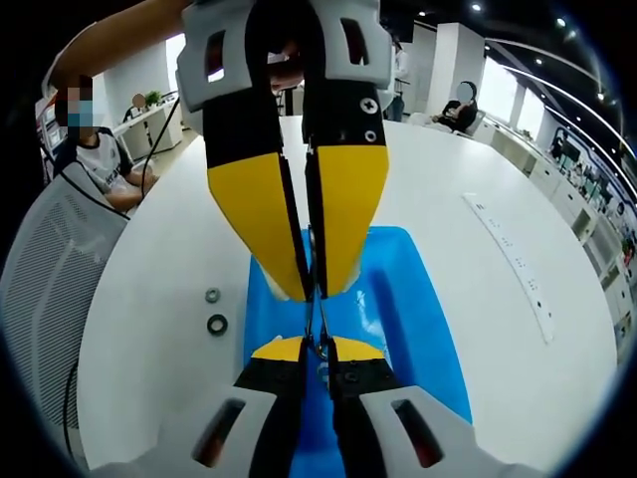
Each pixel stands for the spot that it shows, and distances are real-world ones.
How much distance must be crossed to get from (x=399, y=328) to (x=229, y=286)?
15.3 cm

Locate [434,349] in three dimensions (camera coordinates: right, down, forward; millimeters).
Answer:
(74, 69, 110)

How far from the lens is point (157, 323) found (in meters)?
0.143

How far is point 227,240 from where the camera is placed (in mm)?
217

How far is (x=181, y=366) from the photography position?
122 millimetres

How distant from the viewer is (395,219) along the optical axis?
252mm

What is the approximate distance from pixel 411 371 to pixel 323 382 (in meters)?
0.066

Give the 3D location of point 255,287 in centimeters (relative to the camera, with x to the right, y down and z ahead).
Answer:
(-4.3, 2.9, 13.1)

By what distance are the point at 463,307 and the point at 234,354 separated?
21.4cm

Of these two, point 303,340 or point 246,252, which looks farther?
point 246,252

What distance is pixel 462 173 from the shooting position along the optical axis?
376mm

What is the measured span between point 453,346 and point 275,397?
103mm

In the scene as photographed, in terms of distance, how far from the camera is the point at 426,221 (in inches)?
9.99

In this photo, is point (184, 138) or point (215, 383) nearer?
point (215, 383)

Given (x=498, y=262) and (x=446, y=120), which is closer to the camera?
(x=498, y=262)

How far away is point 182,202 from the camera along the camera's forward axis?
0.867ft

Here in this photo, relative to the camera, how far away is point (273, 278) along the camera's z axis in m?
0.063
